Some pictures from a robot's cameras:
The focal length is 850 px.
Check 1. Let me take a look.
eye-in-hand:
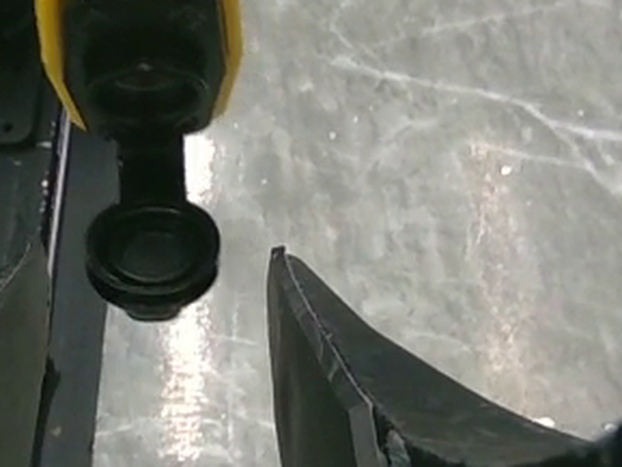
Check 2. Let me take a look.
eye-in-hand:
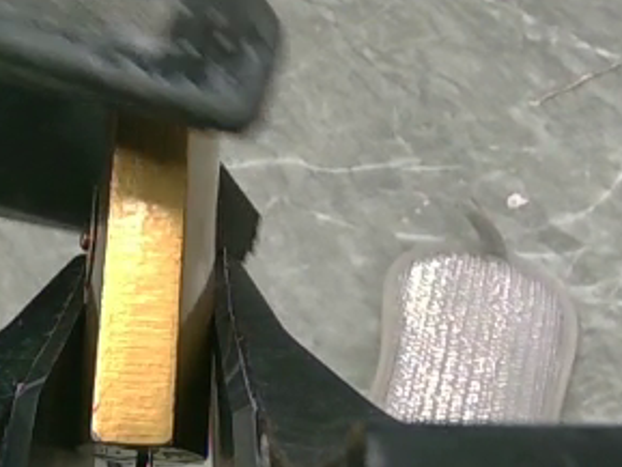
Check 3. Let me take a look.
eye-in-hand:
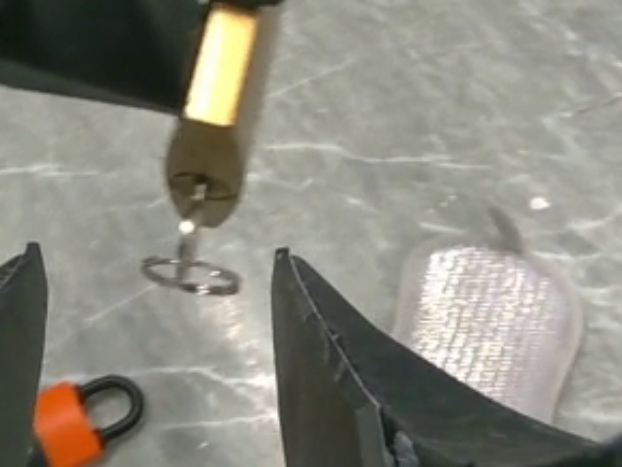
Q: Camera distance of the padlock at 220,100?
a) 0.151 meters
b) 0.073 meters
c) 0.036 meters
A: a
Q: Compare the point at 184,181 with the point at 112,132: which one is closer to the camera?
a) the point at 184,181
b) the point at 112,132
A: a
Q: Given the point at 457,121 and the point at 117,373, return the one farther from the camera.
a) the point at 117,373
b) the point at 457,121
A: b
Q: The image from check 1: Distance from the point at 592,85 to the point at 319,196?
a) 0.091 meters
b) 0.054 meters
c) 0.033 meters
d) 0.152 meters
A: d
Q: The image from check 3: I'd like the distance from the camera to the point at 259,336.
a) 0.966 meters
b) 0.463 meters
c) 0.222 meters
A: b
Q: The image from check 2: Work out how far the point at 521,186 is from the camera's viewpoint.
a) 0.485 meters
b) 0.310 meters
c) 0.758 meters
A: a
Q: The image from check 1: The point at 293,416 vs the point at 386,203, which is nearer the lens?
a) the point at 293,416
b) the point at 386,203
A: a
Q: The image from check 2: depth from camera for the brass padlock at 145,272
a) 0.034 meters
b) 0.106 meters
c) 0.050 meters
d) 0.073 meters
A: b
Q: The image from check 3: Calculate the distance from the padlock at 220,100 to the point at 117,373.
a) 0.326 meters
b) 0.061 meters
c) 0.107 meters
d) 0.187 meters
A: a
